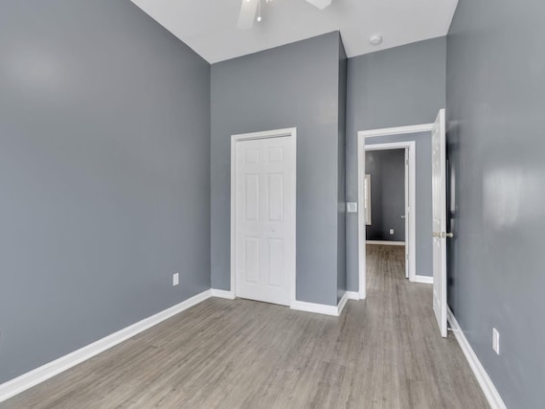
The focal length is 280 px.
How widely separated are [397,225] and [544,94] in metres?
7.46

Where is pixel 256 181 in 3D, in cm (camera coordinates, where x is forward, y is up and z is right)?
(352, 29, -21)

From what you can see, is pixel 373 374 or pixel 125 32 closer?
pixel 373 374

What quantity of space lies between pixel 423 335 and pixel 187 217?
9.01ft

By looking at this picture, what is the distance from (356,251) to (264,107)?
2152 millimetres

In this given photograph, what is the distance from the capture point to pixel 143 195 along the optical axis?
2699 millimetres

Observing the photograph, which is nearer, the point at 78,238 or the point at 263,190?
the point at 78,238

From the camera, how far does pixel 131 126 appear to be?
255cm

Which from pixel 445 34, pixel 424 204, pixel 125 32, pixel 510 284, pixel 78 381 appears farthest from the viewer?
pixel 424 204

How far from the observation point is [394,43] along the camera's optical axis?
3325 millimetres

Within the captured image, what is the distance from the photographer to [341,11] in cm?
273

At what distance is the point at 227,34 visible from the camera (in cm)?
308

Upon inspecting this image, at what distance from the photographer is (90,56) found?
2187 mm

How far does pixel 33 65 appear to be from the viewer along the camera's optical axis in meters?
1.81

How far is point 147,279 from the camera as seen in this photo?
9.02ft

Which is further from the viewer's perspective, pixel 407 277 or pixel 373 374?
pixel 407 277

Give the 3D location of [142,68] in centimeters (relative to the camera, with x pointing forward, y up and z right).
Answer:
(266, 133, -128)

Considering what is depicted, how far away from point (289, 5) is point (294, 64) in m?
0.69

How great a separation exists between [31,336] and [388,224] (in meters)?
8.23

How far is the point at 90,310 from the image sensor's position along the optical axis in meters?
2.20

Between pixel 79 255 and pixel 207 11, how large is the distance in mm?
2534

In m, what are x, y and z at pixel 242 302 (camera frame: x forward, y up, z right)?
(3.48, -1.23, -0.38)

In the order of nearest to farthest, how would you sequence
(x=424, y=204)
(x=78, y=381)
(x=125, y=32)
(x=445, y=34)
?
(x=78, y=381) < (x=125, y=32) < (x=445, y=34) < (x=424, y=204)
